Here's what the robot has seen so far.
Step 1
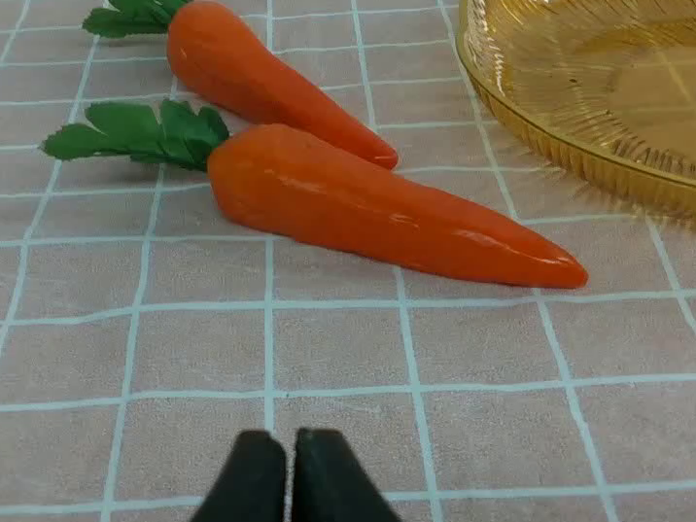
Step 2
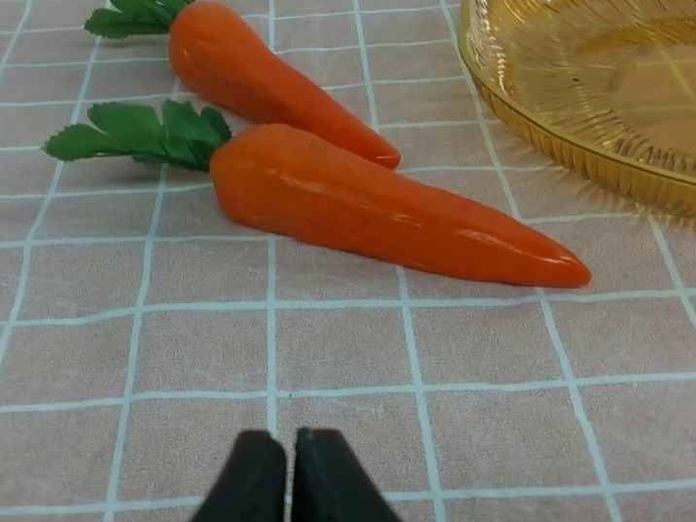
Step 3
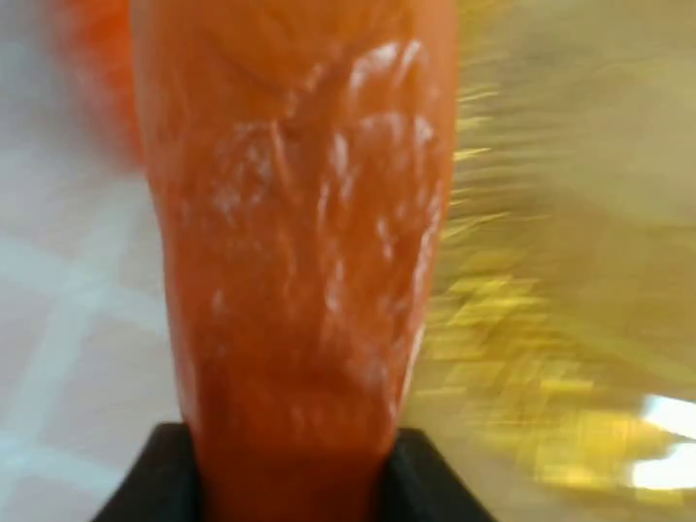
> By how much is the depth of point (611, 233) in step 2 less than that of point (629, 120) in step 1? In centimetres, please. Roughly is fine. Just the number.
7
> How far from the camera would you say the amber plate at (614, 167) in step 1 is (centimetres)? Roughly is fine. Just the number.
34
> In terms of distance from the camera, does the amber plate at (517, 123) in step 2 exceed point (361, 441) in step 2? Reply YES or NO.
YES.
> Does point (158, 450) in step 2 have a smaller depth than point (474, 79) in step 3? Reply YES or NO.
NO.
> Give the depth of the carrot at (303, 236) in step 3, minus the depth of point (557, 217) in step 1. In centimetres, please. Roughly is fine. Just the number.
-27
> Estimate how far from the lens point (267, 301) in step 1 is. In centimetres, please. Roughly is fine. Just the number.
32
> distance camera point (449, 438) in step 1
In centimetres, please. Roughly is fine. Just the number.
27
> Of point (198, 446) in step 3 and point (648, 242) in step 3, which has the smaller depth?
point (198, 446) in step 3
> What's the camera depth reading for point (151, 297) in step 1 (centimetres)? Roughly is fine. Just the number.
32
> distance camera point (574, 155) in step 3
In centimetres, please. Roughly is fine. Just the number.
24
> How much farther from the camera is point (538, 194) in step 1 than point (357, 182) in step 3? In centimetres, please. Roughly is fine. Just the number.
28
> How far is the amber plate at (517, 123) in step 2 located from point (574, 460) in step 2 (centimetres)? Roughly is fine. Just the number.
16
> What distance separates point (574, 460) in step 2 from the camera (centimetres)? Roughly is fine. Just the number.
27
